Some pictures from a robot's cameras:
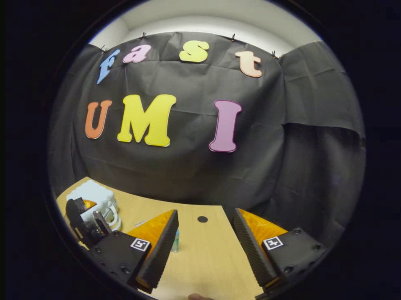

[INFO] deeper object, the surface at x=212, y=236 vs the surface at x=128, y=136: The surface at x=128, y=136.
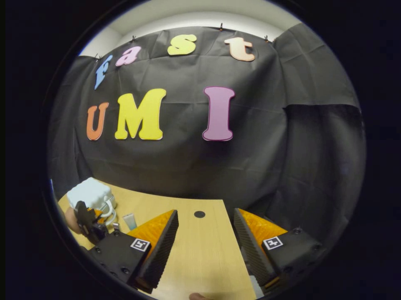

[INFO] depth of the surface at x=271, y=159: 70 cm.
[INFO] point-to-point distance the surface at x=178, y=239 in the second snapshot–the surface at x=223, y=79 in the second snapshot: 90 cm.
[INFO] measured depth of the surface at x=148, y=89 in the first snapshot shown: 67 cm.
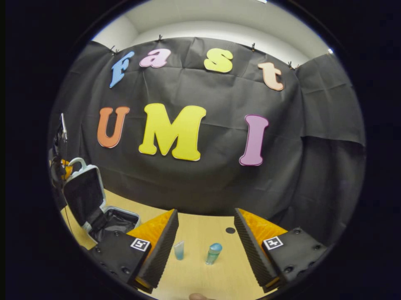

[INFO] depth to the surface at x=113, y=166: 71 cm.
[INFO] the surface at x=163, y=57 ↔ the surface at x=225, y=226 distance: 129 cm.
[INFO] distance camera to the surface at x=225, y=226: 60 cm.
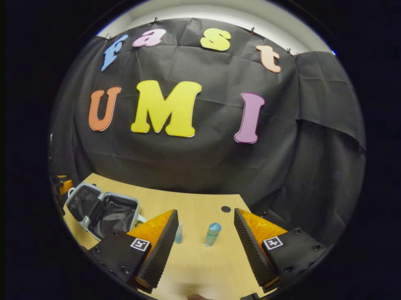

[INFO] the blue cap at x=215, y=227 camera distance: 34 cm.
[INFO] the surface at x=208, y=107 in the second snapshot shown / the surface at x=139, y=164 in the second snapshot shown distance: 53 cm.
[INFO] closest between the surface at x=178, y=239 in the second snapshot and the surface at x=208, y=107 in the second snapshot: The surface at x=178, y=239 in the second snapshot.
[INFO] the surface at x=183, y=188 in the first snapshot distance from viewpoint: 74 cm.
